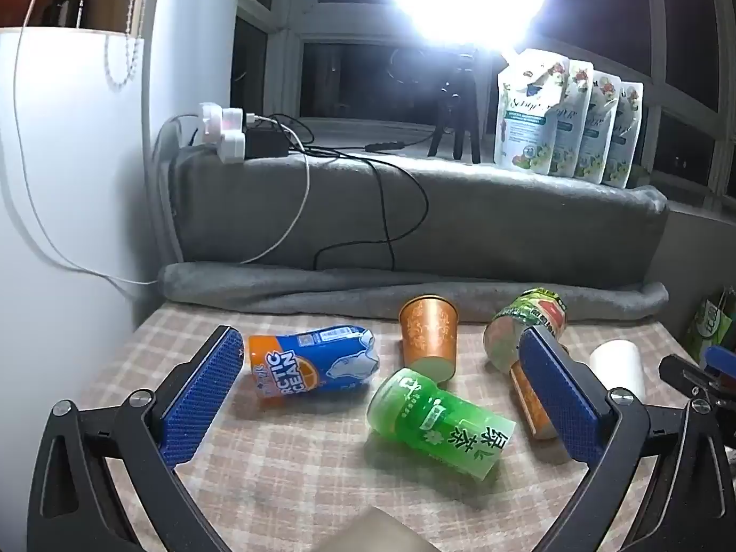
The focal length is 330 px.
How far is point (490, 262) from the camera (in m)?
0.460
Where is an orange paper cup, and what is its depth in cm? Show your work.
Location: (428, 319)
Edges: (402, 338), (456, 338)
Apparent size = 456 - 402 = 54 px
True size ≈ 5.8 cm
Distance from the camera = focal length * true size / apparent size = 330 * 5.8 / 54 = 35.4 cm
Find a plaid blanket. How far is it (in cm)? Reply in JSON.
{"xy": [277, 478], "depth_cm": 20.7}
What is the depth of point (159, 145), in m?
0.416
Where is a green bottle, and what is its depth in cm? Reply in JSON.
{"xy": [410, 410], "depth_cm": 23.6}
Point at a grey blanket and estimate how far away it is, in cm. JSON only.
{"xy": [223, 286], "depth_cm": 40.7}
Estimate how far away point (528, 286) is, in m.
0.441
